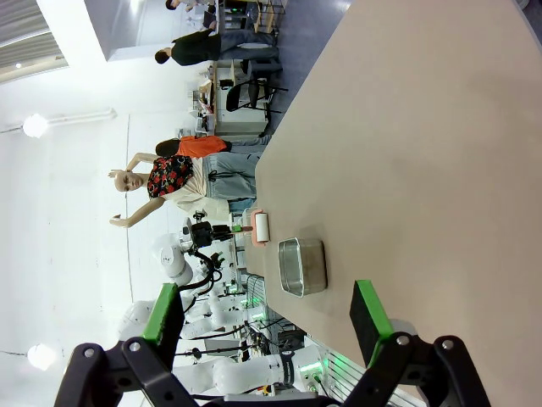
Along the camera's viewing axis, the spot at pixel (114, 203) is 14.6 ft out.
The actual distance between the spot at pixel (497, 136) and the spot at pixel (146, 114) is close to 17.5 ft.
A string stretched from the spot at pixel (96, 204) to the spot at pixel (76, 294) would measure 4.9 ft.
The spot at pixel (30, 125) and the spot at pixel (114, 203) are 6.1 ft apart.
